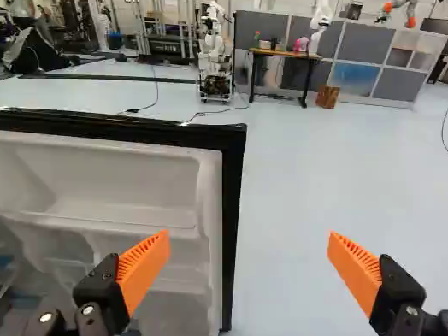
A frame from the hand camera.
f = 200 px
Find the depth of point (x=400, y=235). Give it in inches.
Answer: 44.4 inches.
For this image, determine the depth of point (x=390, y=236). Give it in inches.
Answer: 44.0 inches.
the camera and point (x=28, y=83) less than 110 inches apart? Reply YES or NO.
Answer: NO.
